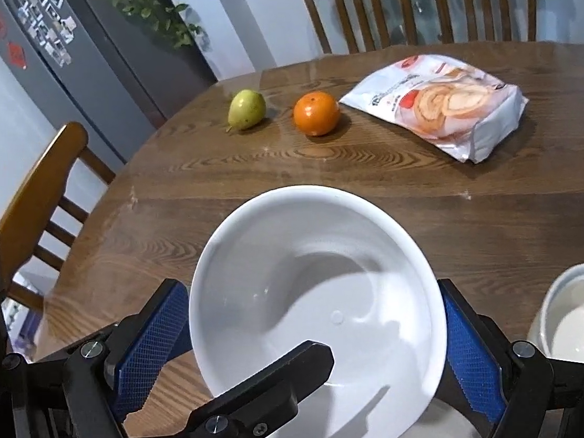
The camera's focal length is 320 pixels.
To fit around the pear, the fingers should spread 56 millimetres.
Between the large white bowl at (306, 263) and the snack bag at (461, 109), the nearer to the camera turns out to be the large white bowl.
Measured point to point, the snack bag at (461, 109) and the pear at (247, 109) are 299 millimetres apart.
